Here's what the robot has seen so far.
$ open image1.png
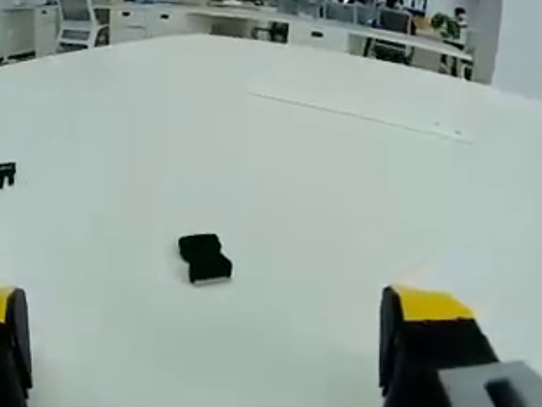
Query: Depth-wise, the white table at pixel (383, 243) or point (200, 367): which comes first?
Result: Point (200, 367) is the nearer one.
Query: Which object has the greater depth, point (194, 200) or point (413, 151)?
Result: Point (413, 151) is further.
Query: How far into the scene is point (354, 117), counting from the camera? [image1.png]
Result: That's 415 mm.
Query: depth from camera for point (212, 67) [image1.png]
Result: Around 584 mm.
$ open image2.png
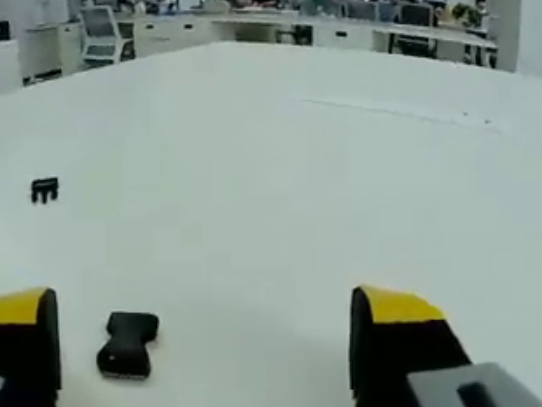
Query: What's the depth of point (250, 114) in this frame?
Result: Maybe 397 mm.
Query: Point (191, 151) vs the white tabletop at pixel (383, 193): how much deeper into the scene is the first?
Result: 52 mm behind.
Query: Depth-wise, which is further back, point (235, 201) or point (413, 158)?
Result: That's point (413, 158).
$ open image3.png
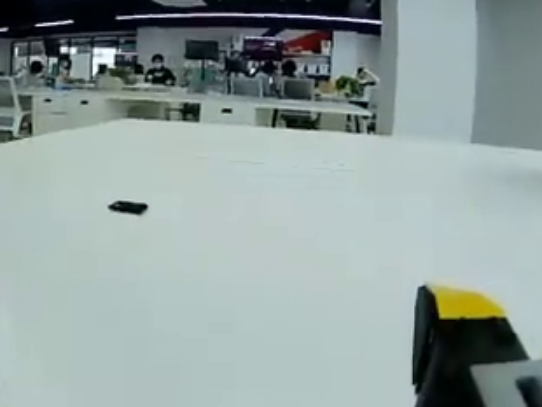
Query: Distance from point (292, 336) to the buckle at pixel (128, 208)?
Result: They're about 252 mm apart.
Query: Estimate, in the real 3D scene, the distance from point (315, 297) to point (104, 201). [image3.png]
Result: Approximately 275 mm.
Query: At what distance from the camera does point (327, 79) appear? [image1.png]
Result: The depth is 599 mm.
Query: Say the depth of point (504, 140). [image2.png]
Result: Maybe 347 mm.
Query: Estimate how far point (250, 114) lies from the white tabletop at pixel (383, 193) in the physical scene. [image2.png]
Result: Roughly 201 mm in a straight line.
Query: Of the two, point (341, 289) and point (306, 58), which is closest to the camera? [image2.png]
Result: The closer one is point (341, 289).
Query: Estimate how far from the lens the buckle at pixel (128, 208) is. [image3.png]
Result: The depth is 401 mm.
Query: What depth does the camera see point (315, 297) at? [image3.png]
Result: I'd estimate 291 mm.
